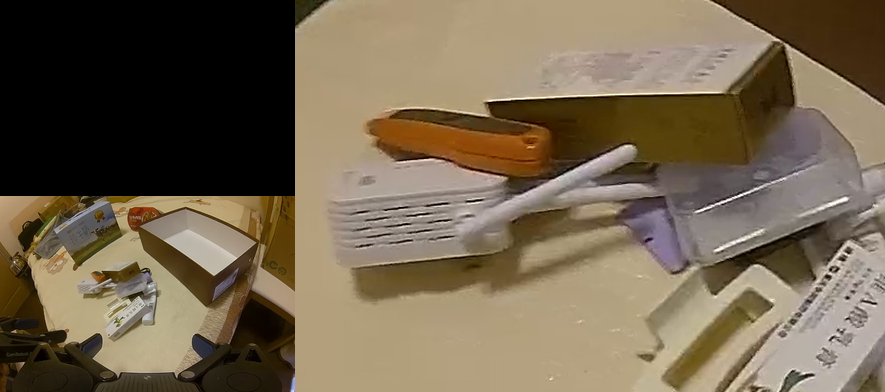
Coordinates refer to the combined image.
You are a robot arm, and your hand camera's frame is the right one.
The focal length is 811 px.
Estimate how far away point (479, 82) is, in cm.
47.1
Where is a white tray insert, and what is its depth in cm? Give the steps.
Position in the image: (711, 353)
Edges: (662, 302), (740, 368)
Apparent size = √((740 - 662)² + (368 - 302)²) = 102 px
Real size ≈ 4.4 cm
Depth = focal length × real size / apparent size = 811 × 4.4 / 102 = 35.0 cm
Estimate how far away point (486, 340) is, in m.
0.378
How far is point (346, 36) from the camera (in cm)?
49.7
